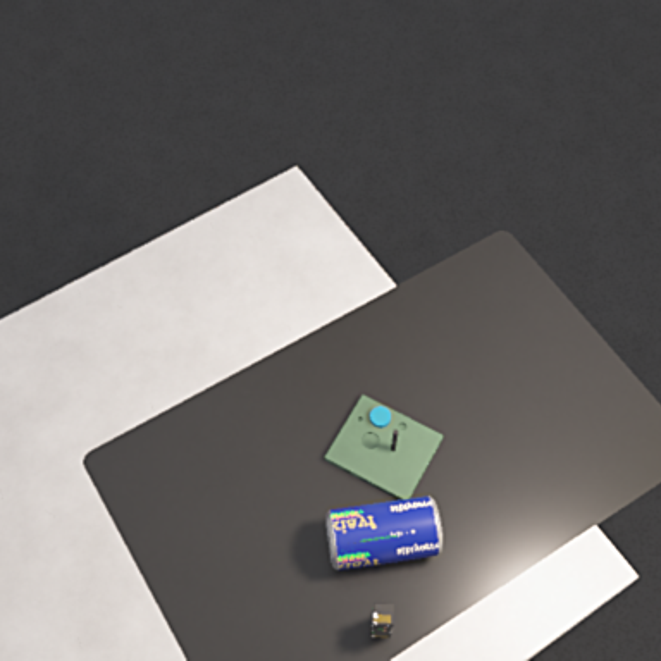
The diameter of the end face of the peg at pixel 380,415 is 25 mm.
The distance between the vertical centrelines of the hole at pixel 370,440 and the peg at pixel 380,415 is 31 mm.
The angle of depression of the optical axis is 60 degrees.
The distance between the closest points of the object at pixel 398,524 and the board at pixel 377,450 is 13 mm.
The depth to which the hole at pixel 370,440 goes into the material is 3 mm.
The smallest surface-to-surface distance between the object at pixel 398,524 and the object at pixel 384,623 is 49 mm.
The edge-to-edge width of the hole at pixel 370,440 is 22 mm.
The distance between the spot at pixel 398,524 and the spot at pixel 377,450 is 124 mm.
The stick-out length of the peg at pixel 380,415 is 9 mm.
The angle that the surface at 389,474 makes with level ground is 0 degrees.
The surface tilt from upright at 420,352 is 90 degrees.
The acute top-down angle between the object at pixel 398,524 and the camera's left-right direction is 8 degrees.
